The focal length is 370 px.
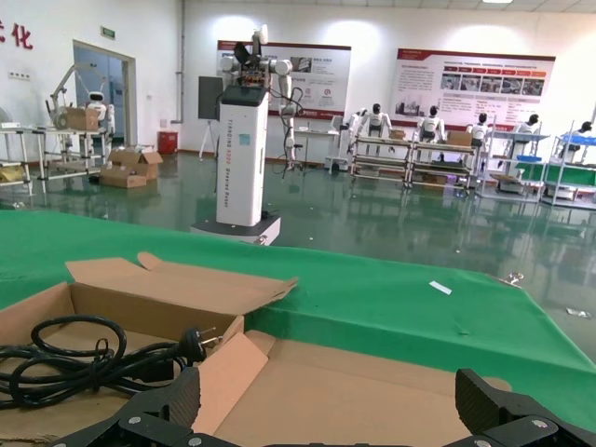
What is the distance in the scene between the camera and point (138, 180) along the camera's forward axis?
15.409ft

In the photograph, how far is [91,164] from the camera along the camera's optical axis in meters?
4.889

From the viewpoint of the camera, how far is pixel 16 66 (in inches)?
170.37

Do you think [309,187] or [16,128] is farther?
[309,187]

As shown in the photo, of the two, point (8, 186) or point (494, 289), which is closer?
point (494, 289)

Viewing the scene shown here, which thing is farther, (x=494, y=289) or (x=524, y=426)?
(x=494, y=289)

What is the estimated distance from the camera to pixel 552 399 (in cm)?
41.2

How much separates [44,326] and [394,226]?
144.41 inches

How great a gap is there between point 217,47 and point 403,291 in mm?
6793

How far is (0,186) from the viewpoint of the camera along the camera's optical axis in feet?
12.895

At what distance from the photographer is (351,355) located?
1.539ft

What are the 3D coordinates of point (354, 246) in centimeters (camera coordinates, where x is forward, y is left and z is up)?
(320.6, -47.6, -18.0)

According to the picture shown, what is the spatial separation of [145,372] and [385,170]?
5.974 metres

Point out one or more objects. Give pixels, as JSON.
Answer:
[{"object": "cord", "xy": [84, 358]}]

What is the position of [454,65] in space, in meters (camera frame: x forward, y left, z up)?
(5.792, -2.479, 2.564)

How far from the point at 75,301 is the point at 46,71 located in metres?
5.536

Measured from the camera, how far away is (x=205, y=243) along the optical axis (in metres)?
0.804

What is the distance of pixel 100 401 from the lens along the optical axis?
356 millimetres
